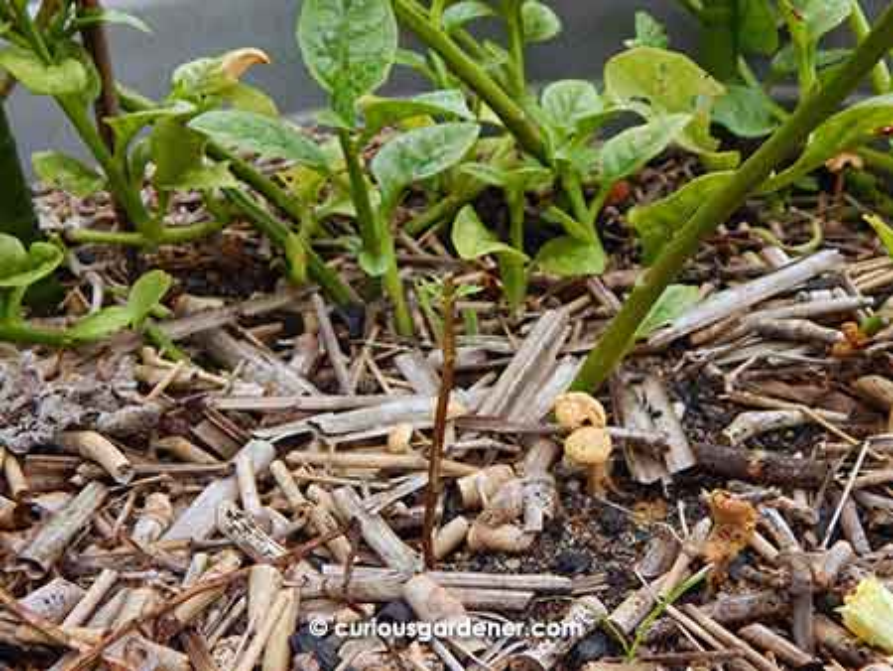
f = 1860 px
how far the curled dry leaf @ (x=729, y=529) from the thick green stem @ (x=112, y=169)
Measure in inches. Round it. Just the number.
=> 11
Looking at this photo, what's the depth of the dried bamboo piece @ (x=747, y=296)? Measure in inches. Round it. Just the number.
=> 29
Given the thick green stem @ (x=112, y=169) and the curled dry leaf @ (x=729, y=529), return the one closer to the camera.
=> curled dry leaf
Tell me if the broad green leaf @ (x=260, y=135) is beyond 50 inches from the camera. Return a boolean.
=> False
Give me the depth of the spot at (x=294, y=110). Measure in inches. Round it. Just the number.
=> 36
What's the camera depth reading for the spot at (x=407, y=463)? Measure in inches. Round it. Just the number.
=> 26
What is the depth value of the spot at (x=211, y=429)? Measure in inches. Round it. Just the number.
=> 27
